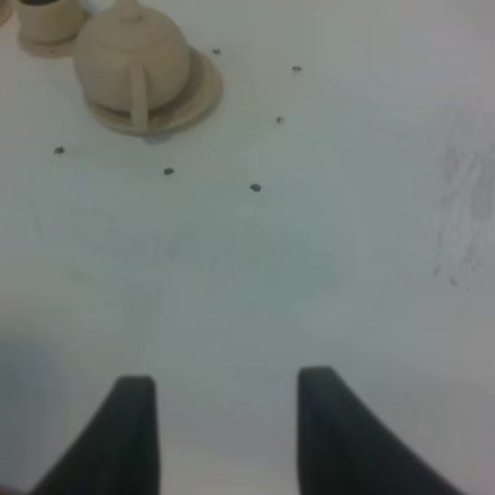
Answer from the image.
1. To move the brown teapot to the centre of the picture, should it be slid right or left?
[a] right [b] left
[a]
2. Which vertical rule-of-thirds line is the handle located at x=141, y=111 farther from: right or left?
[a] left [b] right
[b]
